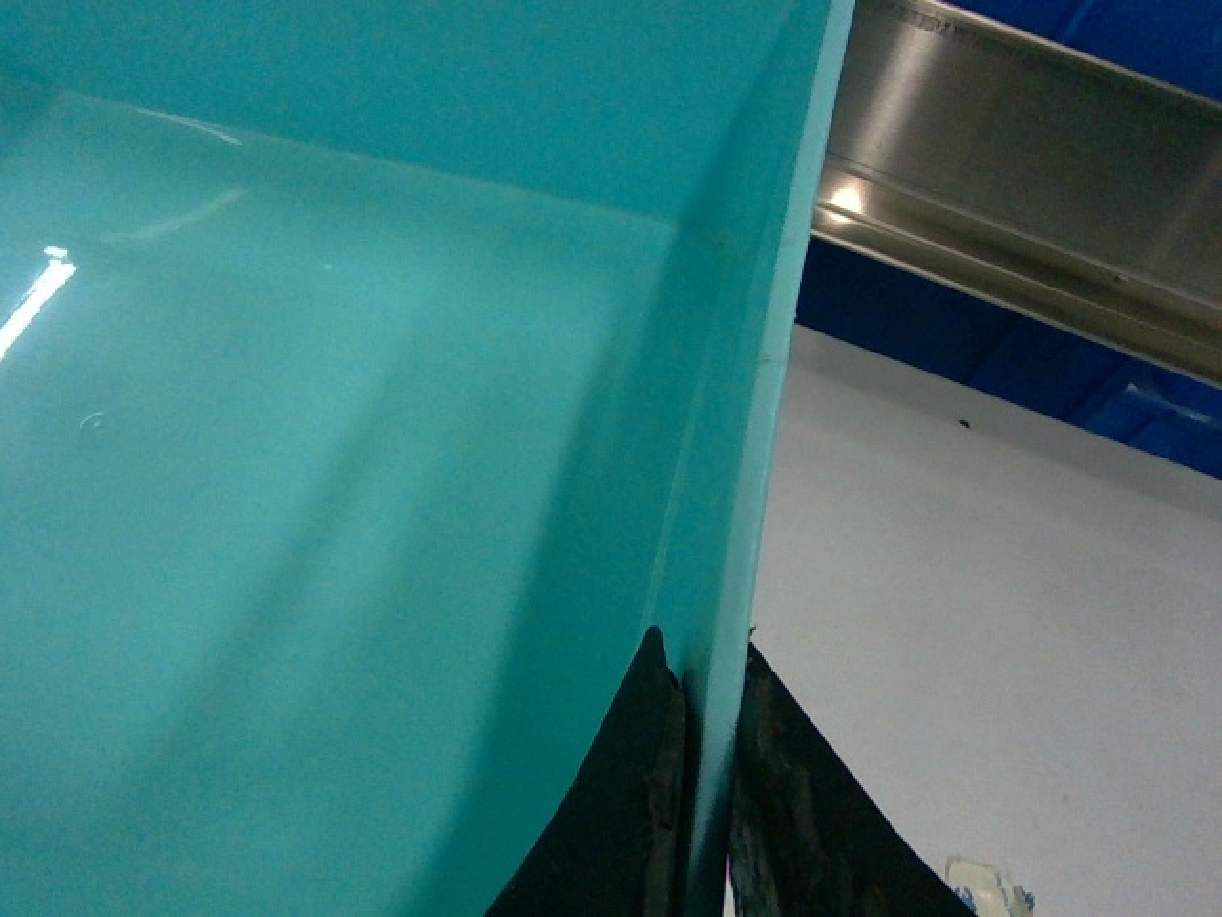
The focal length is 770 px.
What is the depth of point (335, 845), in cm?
16.3
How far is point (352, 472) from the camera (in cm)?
20.0
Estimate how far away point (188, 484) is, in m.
0.195
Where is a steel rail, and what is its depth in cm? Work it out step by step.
Location: (1012, 172)
Edges: (1000, 302), (1089, 58)
Span in the image = sqrt((1089 - 1000)^2 + (302 - 58)^2) = 260 px
Real span: about 10.3 cm
Depth = focal length * real span / span in the image = 770 * 10.3 / 260 = 30.5 cm
